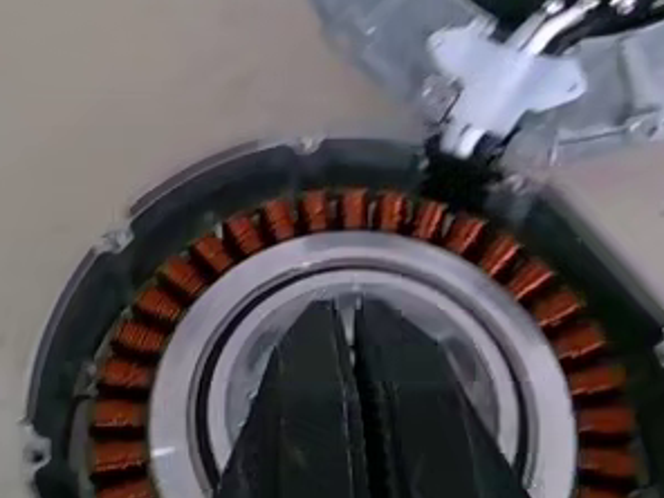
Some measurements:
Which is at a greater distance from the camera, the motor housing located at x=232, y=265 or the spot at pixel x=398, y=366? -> the motor housing located at x=232, y=265
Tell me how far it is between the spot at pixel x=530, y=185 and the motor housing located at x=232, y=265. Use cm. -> about 4.8 cm
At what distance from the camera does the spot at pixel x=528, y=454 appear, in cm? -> about 12.1 cm
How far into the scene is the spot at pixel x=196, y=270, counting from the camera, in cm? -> about 13.6 cm
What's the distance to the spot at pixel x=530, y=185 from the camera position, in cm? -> about 14.0 cm
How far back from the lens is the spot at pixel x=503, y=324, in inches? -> about 5.1 in
